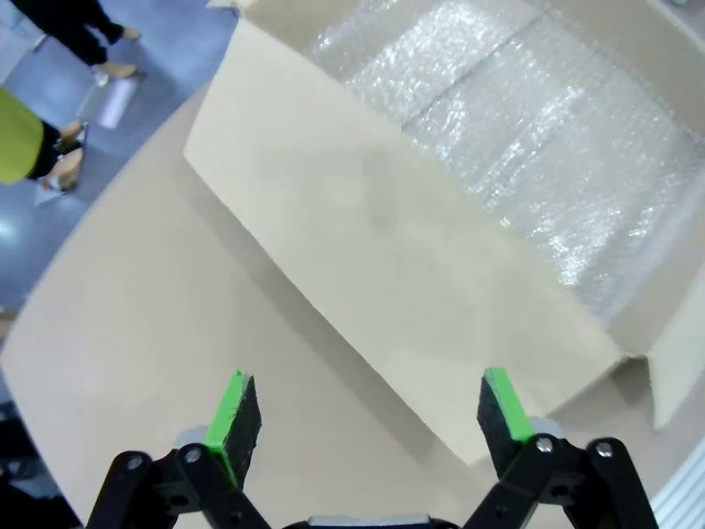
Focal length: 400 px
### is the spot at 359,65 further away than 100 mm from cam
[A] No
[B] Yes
B

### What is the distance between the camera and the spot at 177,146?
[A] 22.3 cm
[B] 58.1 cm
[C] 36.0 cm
C

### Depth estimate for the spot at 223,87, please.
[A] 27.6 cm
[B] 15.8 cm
A

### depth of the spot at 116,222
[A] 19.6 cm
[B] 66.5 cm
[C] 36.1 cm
C

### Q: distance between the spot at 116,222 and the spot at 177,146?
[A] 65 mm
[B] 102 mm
B

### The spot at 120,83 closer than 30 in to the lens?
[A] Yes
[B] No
B

